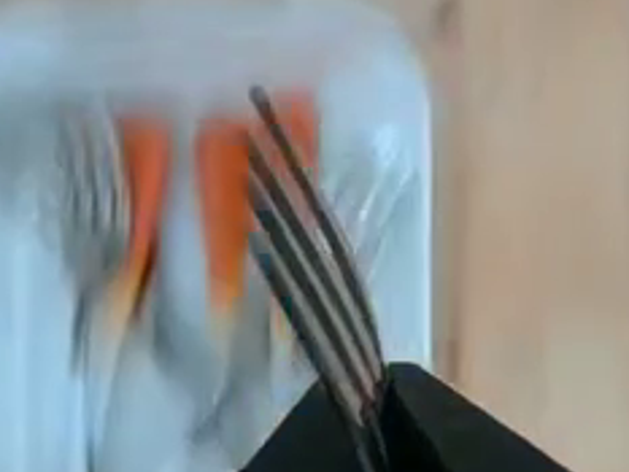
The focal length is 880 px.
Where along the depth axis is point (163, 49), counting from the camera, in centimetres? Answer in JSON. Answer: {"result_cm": 25.9}
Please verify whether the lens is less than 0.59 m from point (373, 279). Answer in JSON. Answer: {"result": true}
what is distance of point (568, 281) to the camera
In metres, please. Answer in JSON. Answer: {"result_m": 0.240}
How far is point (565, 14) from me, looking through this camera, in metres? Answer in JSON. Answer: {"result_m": 0.240}
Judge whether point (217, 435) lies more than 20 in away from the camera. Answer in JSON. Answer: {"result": false}
